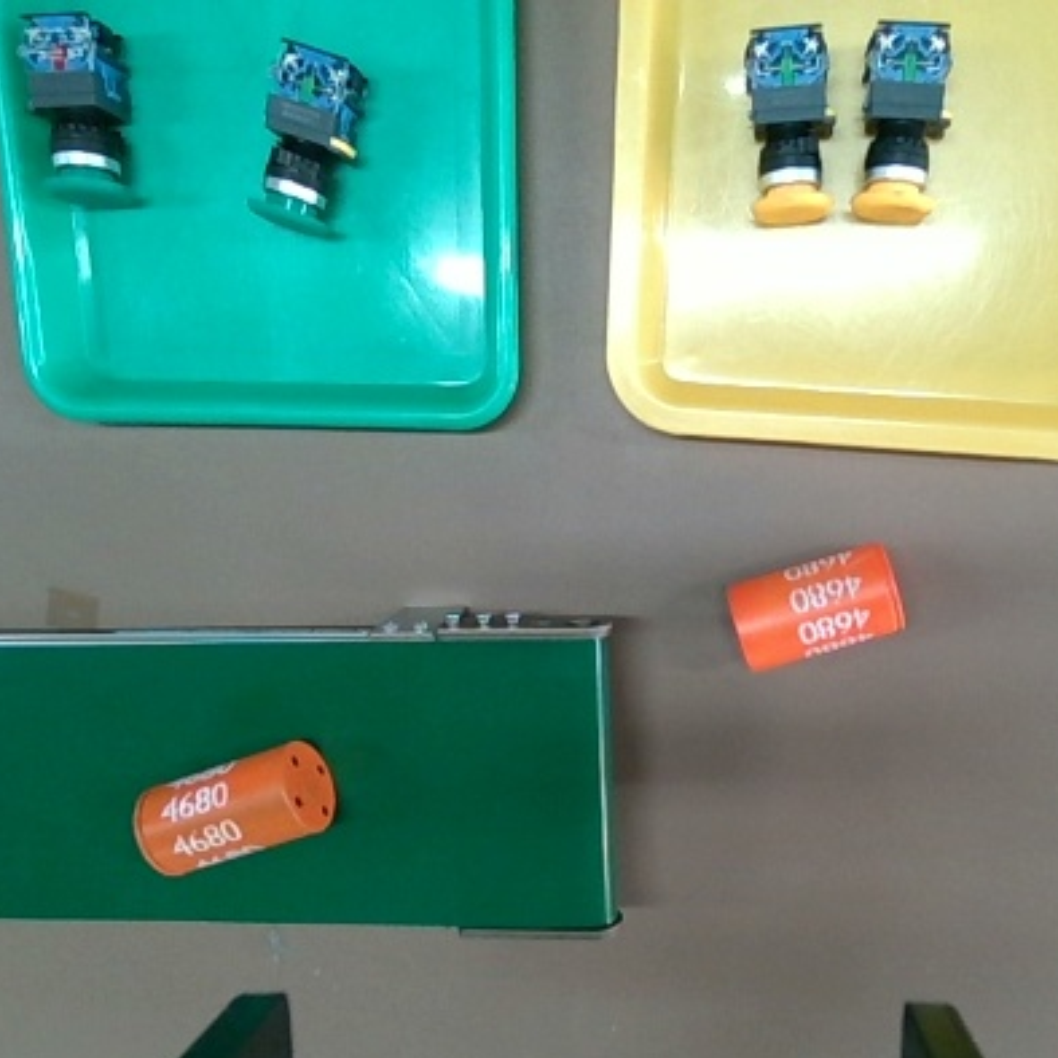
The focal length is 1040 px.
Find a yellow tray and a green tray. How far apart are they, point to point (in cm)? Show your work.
Yellow tray: at (1000, 328), depth ≈ 51.0 cm
Green tray: at (170, 310), depth ≈ 53.0 cm
Difference in the image plane ≈ 42.0 cm
Depth difference = 53.0 − 51.0 = 2.0 cm
Total distance = √(difference in the image plane² + depth difference²) = √(42.0² + 2.0²) = 42.0 cm
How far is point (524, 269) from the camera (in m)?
0.516
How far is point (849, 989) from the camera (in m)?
0.596
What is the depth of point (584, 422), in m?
0.532
